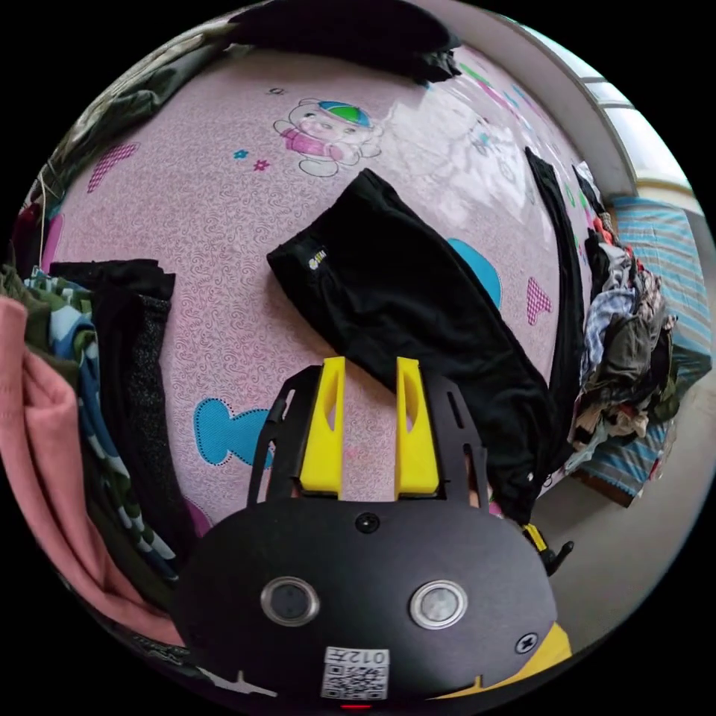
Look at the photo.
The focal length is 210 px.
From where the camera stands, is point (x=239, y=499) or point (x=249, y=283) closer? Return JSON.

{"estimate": "point (x=249, y=283)"}

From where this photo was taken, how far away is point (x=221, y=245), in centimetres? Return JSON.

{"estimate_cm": 16.1}

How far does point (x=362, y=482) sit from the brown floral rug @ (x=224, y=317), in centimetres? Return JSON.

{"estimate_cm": null}

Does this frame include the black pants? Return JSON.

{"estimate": true}

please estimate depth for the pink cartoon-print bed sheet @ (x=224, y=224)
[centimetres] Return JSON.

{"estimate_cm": 15.7}

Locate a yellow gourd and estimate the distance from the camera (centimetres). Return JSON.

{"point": null, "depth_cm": null}

